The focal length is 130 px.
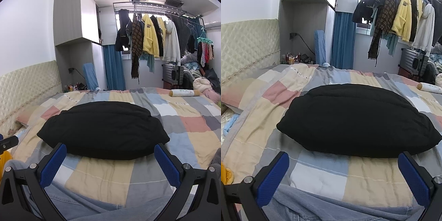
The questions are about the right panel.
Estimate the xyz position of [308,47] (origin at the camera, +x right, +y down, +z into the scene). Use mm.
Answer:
(-299, -795, 1475)

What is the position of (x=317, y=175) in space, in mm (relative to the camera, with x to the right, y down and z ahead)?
(-45, 191, 347)

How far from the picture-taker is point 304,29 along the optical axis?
1.356 m

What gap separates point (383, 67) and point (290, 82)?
6.970ft

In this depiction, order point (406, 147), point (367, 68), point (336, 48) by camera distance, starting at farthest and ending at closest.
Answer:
1. point (367, 68)
2. point (336, 48)
3. point (406, 147)

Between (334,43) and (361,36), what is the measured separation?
0.503 m

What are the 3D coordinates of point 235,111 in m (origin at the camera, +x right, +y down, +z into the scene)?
(-0.515, -0.001, 0.550)

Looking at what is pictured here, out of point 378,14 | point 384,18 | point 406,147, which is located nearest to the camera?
point 406,147

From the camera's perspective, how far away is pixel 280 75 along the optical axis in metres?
0.775

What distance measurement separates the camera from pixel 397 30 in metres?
1.107

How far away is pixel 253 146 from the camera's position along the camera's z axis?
1.314 feet

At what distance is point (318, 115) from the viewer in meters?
0.382

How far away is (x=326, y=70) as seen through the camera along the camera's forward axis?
1.040 meters

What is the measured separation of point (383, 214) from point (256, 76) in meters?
0.934

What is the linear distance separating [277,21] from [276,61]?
417 mm

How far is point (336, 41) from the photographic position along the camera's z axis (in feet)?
6.678

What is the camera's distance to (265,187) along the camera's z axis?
0.214 ft

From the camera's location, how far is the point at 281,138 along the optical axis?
436mm

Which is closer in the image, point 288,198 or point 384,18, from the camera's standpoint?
point 288,198

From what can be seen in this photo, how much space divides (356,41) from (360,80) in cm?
158.2

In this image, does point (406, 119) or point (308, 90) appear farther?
point (308, 90)

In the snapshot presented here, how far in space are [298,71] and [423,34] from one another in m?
1.586
